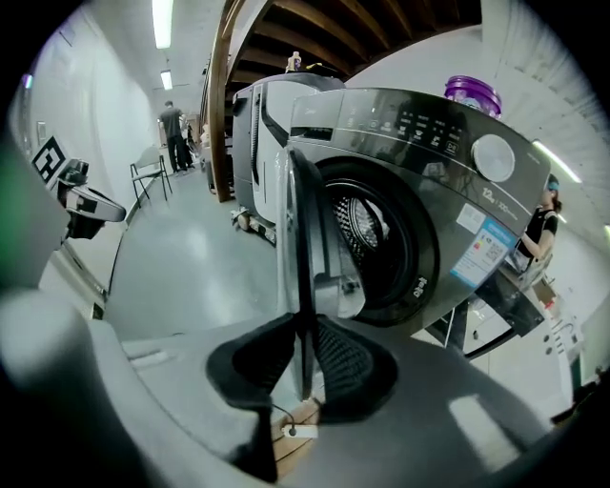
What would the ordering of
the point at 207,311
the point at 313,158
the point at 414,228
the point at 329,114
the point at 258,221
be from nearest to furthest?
the point at 414,228 < the point at 329,114 < the point at 313,158 < the point at 207,311 < the point at 258,221

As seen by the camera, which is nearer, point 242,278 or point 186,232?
point 242,278

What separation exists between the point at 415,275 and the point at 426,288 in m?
0.034

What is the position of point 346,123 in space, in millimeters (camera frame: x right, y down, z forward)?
(83, -247, 235)

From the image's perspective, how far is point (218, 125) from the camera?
1054 millimetres

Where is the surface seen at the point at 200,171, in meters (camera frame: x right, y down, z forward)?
(-2.470, -1.756, 2.745)

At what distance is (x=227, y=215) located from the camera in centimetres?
136.9

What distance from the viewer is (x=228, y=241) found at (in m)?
1.089

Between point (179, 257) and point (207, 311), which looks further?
point (179, 257)

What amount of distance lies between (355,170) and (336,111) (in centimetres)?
13.8

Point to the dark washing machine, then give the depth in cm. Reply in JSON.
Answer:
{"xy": [419, 161], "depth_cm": 17.0}

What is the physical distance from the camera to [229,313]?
0.678 metres

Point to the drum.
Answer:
(367, 229)

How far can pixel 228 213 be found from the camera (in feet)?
4.628

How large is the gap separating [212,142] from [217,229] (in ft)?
2.973

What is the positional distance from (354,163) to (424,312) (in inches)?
13.67

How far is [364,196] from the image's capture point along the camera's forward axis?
0.279 meters

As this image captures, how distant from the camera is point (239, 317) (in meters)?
0.668

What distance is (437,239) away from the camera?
0.191m

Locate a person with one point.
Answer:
(175,132)
